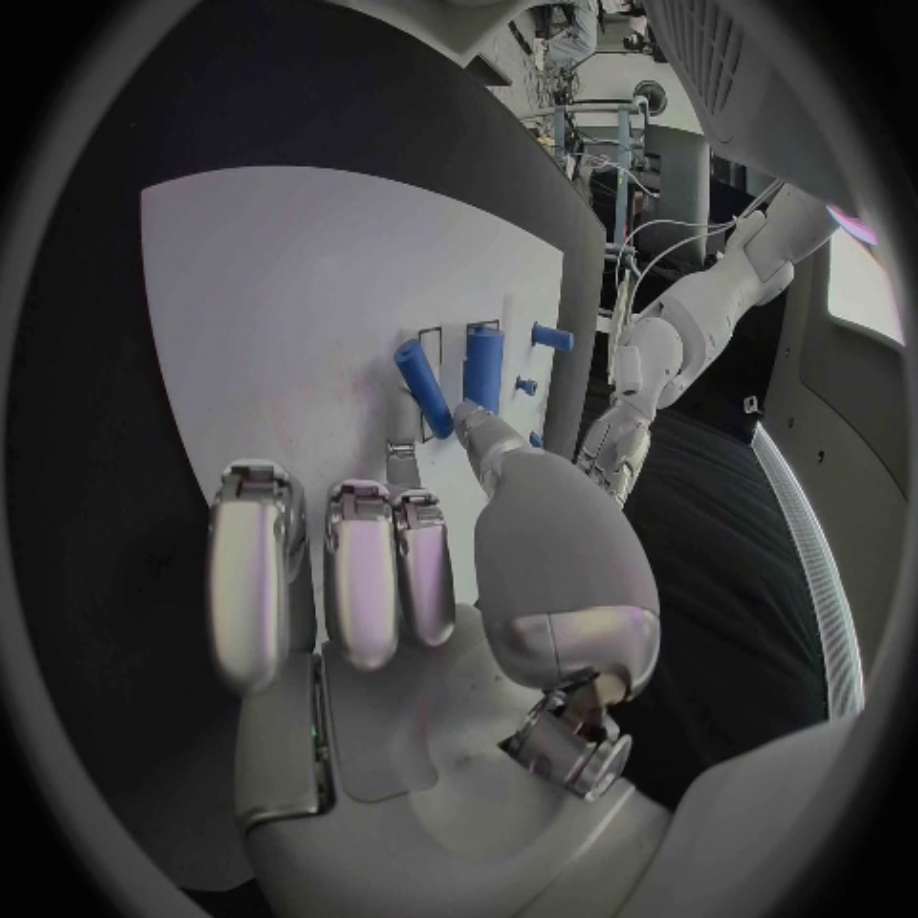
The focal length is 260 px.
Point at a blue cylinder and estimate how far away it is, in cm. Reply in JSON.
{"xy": [482, 345], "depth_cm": 15.7}
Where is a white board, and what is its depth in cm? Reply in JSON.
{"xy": [282, 301], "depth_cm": 8.6}
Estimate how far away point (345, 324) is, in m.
0.112
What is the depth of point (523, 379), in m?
0.267
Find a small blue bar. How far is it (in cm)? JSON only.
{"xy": [546, 335], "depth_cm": 24.5}
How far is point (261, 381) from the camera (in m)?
0.088
